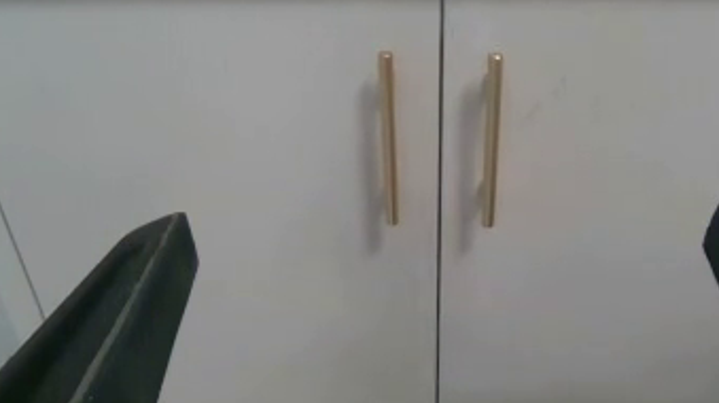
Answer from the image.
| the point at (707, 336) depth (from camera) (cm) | 64.2 |
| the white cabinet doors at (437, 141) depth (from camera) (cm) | 56.8 |
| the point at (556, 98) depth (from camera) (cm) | 53.8 |
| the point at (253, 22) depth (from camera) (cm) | 53.3 |
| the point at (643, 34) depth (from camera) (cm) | 50.7 |
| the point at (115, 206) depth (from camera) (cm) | 62.7 |
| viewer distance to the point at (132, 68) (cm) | 56.2 |
